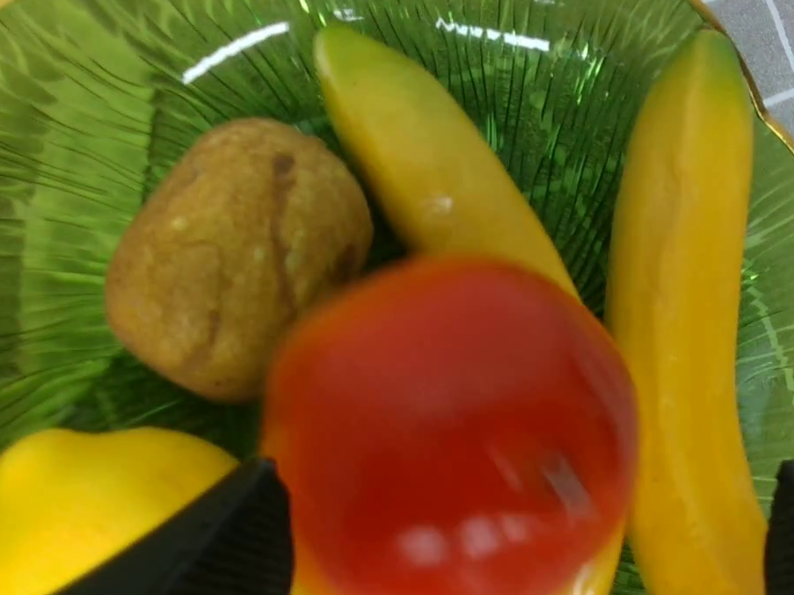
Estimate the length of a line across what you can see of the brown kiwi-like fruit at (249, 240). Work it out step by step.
True span ~ 6.2 cm
Opposite edges: (146, 366), (326, 147)
Span in the image = sqrt((326 - 146)**2 + (366 - 147)**2) = 283 px
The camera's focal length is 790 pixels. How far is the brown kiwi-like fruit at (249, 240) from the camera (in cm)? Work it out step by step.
Distance = focal length * true span / span in the image = 790 * 6.2 / 283 = 17.3 cm
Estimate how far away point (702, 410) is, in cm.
20.7
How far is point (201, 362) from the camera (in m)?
0.162
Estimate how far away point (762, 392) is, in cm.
23.8
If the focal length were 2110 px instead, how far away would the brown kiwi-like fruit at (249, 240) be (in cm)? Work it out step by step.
Distance = focal length * true span / span in the image = 2110 * 6.2 / 283 = 46.2 cm
